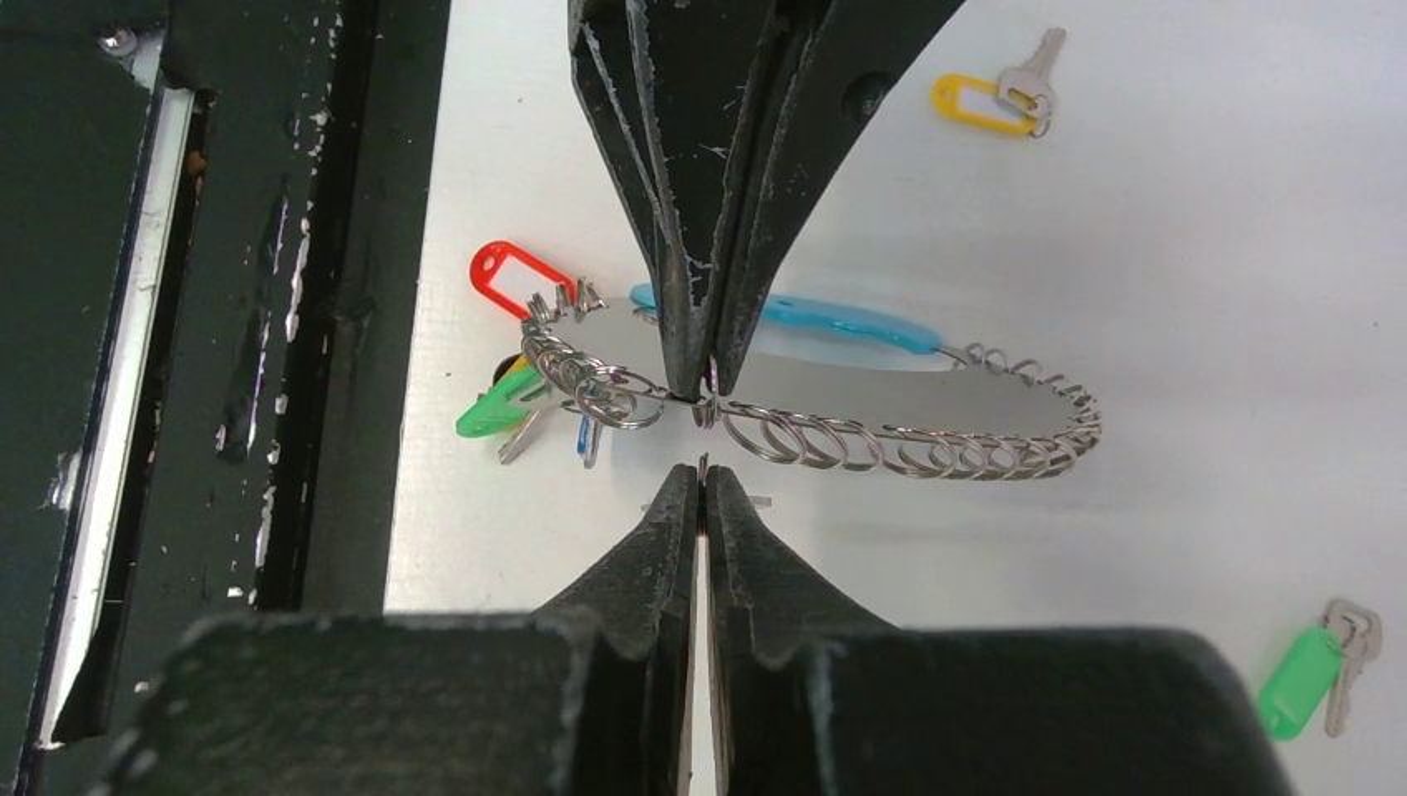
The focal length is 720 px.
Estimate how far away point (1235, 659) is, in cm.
27.7
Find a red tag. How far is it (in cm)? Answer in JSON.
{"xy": [510, 274], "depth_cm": 27.1}
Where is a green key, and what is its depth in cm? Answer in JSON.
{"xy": [1301, 680], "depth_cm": 27.3}
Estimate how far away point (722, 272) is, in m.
0.14
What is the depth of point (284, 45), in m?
0.28
